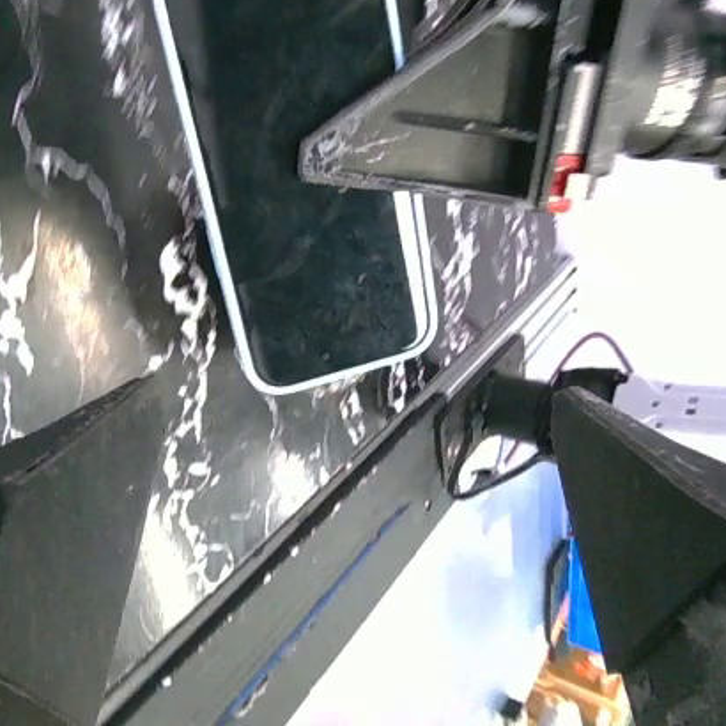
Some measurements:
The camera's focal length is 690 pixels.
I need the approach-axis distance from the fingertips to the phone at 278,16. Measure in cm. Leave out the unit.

13

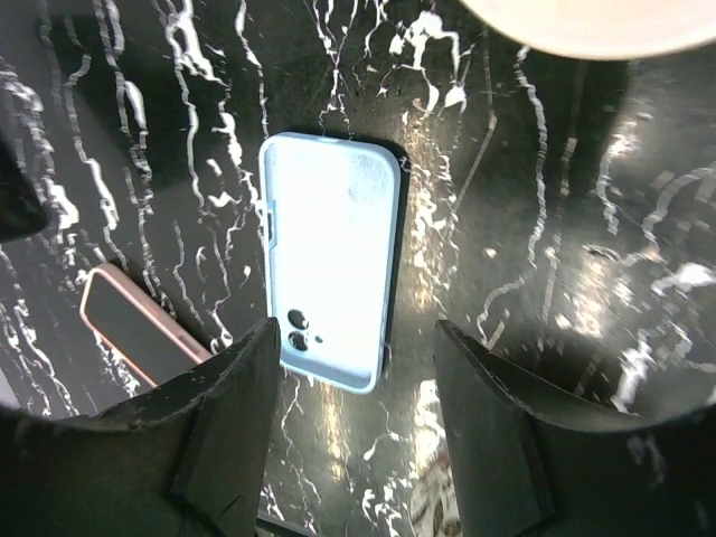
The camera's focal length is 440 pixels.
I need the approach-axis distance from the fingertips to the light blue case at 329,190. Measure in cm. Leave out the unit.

10

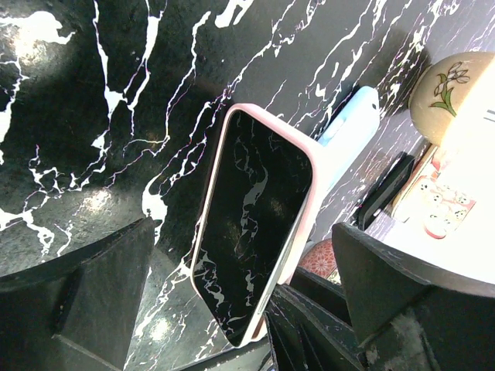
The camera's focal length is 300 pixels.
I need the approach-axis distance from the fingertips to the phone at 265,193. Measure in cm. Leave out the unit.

2

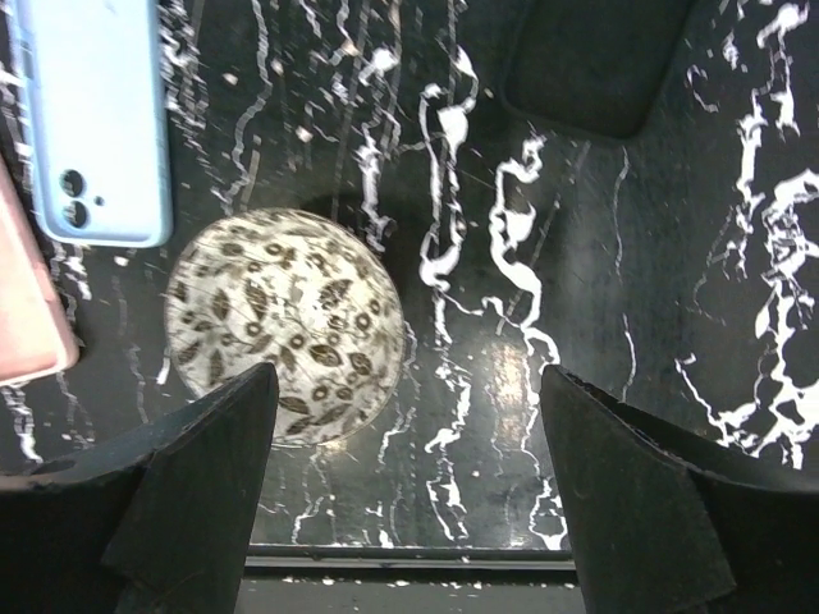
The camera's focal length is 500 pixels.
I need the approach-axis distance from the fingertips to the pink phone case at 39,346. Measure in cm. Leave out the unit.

11

